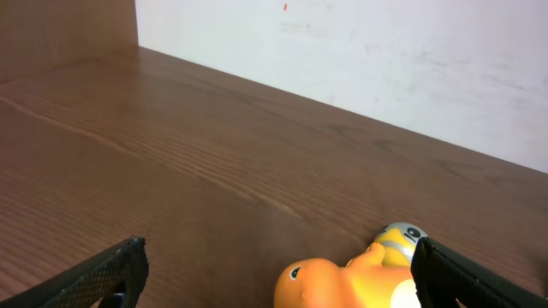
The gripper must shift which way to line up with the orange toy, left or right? Right.
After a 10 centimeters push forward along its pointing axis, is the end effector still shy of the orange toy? No.
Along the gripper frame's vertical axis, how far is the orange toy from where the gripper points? Down by 9.7 centimeters.
